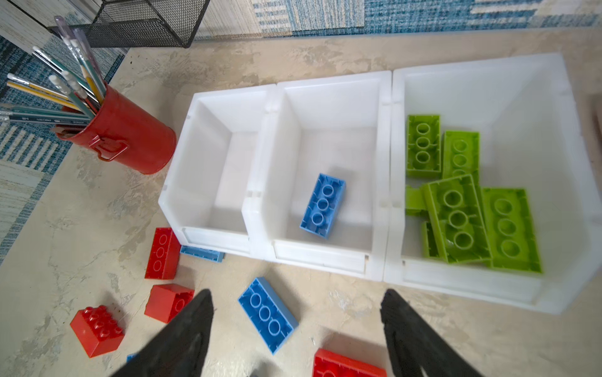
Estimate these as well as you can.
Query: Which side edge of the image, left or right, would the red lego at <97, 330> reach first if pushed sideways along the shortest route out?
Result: left
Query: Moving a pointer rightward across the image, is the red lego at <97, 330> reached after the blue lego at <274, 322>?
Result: no
